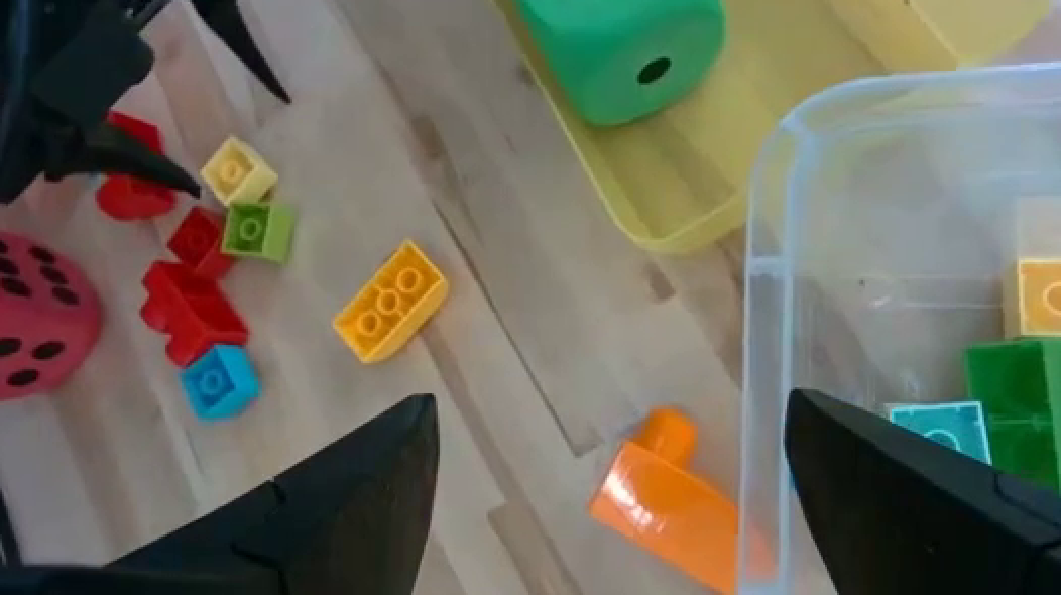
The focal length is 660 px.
Q: From the camera's viewpoint, would 'go right of the yellow block @ (400,297)' be a good hint for finding the green block @ (624,17)? Answer in JSON.
A: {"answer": "yes"}
Q: Cropping away the lower part of the picture bit by bit, which of the green block @ (624,17) or the yellow block @ (400,297) is the last to remain? Answer in JSON.
A: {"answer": "the green block"}
Q: The gripper is over the green block @ (624,17) and must go to the yellow block @ (400,297). Which way across the image should it move, left or right? Answer in JSON.
A: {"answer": "left"}
Q: Is it true that the smaller blue block @ (220,382) is anywhere but the right half of the image? Answer in JSON.
A: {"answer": "yes"}
